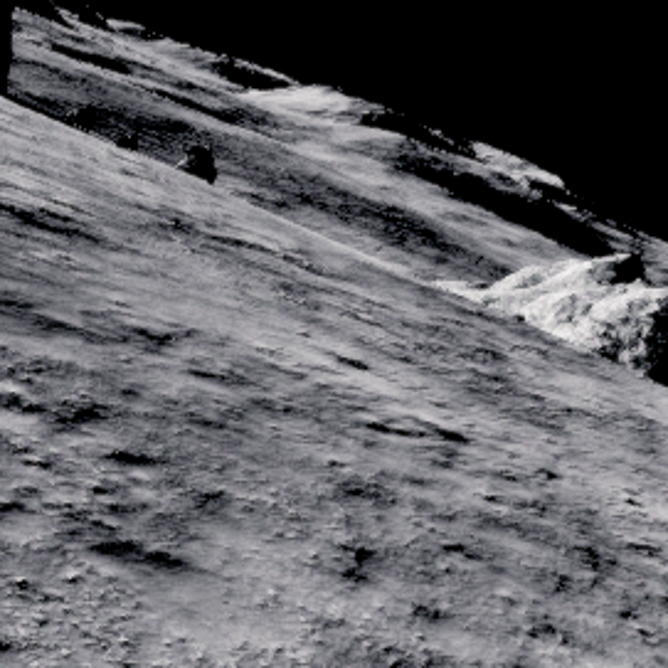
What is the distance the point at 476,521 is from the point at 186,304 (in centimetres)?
764

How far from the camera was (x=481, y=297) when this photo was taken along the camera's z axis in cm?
5167

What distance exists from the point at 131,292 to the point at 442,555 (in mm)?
8414

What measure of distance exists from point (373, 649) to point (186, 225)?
1878 cm

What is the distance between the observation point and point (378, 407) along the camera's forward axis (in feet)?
55.4

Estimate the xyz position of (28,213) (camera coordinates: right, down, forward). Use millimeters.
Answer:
(-7595, -3020, 18483)

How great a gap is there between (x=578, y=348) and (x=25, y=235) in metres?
27.0

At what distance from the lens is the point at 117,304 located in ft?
50.1

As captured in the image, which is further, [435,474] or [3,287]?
[435,474]

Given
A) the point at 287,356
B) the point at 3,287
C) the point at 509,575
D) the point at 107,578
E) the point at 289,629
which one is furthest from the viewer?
the point at 287,356

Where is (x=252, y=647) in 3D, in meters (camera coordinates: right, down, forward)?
(-0.84, 3.06, 7.78)

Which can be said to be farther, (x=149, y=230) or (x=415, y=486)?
(x=149, y=230)

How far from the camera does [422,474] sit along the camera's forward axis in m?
14.5

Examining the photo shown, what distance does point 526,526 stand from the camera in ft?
47.8

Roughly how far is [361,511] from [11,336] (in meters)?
5.89

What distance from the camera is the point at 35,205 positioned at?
19.4 meters

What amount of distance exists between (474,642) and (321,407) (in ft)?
19.7

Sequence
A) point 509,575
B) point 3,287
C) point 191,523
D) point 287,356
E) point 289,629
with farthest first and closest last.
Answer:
1. point 287,356
2. point 3,287
3. point 509,575
4. point 191,523
5. point 289,629

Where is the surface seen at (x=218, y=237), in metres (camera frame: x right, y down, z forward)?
(-3.91, -3.19, 25.84)

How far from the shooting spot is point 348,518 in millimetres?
11460

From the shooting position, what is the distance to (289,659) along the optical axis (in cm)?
792

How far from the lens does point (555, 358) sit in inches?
1255

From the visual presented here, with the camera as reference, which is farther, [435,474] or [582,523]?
[582,523]
